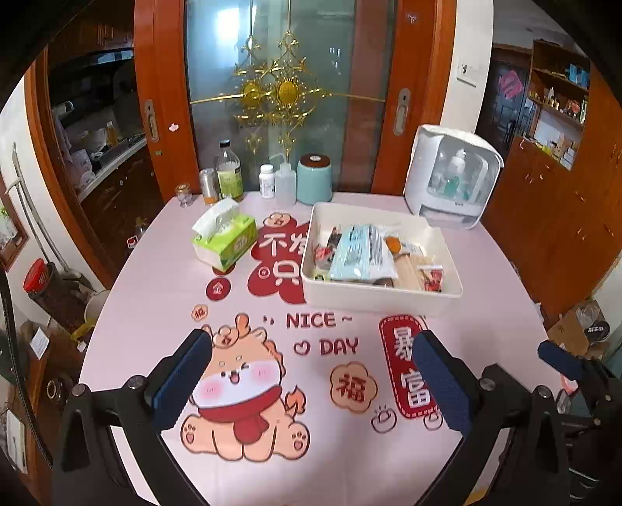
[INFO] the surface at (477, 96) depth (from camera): 19.7 in
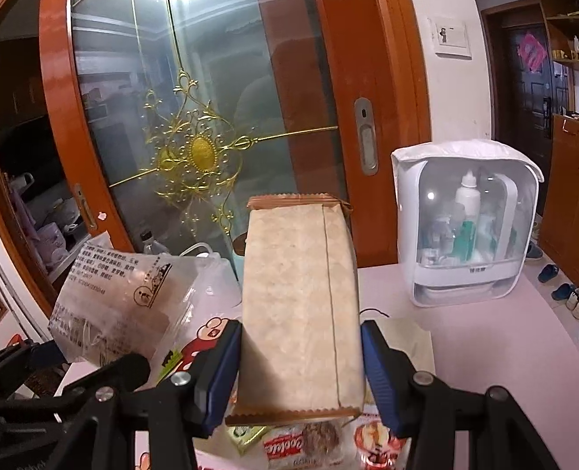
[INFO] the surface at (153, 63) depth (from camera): 18.4 in
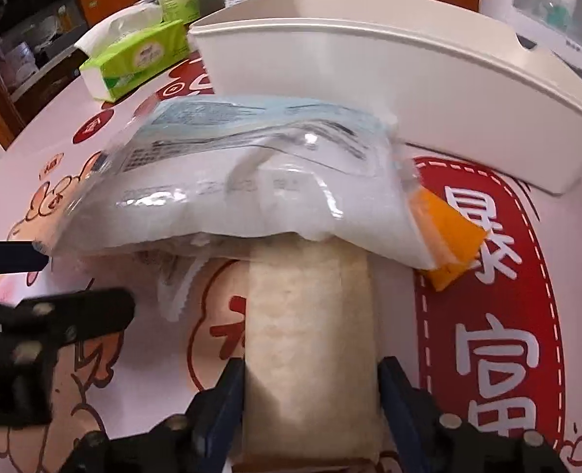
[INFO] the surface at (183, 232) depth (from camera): 3.6 in
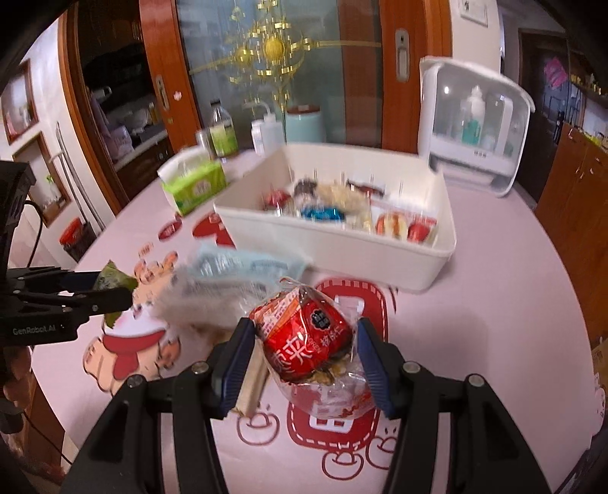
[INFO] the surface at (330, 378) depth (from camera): 4.2 in
